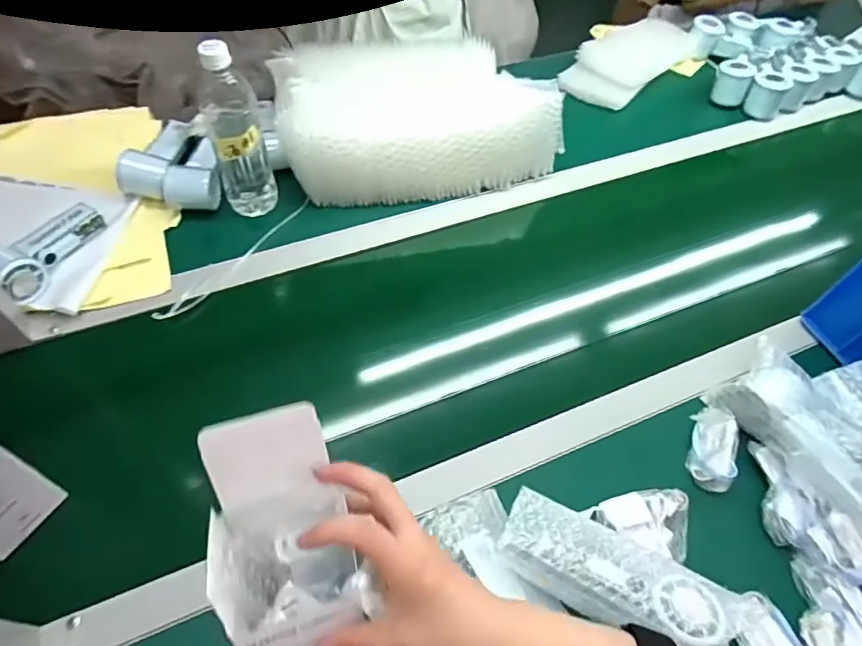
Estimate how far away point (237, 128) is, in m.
0.637
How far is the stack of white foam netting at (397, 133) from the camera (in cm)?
78.0
